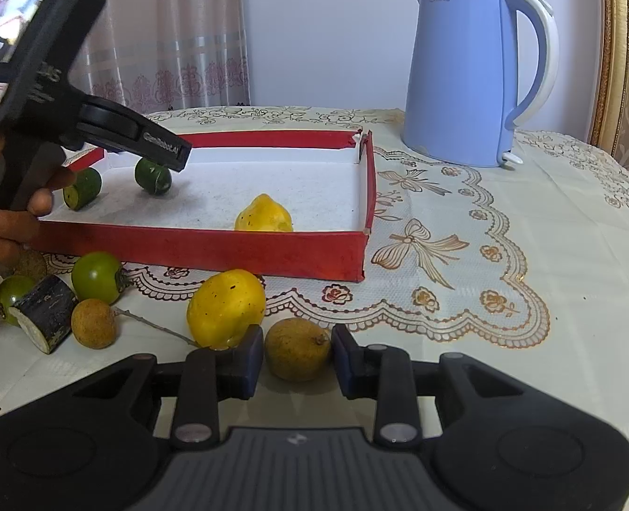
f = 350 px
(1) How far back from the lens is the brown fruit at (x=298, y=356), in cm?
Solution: 13.1 cm
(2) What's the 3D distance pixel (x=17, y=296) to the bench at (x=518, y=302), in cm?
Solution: 31.1 cm
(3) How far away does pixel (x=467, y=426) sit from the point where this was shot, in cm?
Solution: 5.6 cm
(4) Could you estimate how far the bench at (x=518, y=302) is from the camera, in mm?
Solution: 194 mm
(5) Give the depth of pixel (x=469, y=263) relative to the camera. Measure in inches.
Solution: 8.9 in
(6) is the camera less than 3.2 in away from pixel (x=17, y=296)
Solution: no
